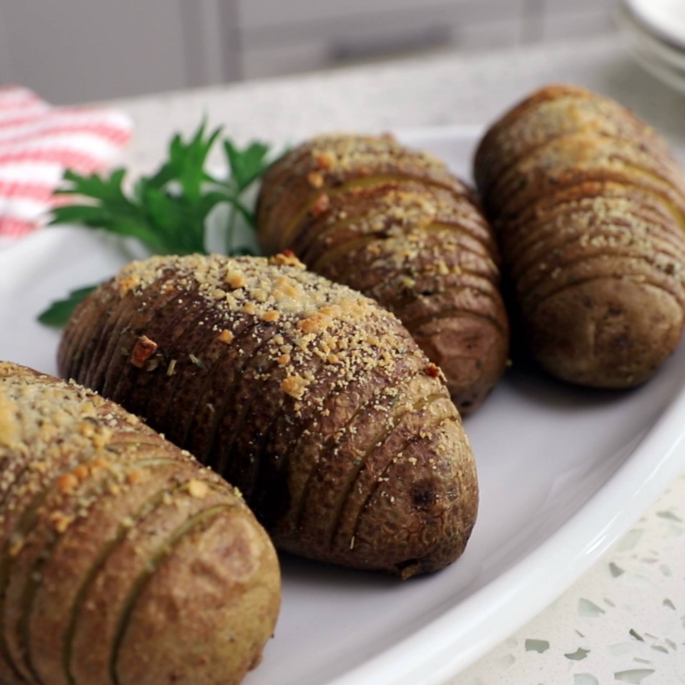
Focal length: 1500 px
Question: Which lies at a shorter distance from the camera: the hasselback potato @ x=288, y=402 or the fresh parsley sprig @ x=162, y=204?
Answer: hasselback potato

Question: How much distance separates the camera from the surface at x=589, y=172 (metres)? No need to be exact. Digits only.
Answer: 0.38

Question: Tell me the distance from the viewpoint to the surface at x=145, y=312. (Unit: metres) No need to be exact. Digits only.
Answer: 0.33

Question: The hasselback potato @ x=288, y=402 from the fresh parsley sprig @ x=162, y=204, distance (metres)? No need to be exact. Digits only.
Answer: 0.13

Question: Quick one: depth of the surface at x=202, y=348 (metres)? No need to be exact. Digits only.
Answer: 0.32

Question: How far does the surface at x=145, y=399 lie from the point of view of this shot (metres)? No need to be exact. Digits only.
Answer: 0.33

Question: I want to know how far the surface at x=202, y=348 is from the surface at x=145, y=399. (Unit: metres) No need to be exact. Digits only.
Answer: 0.02

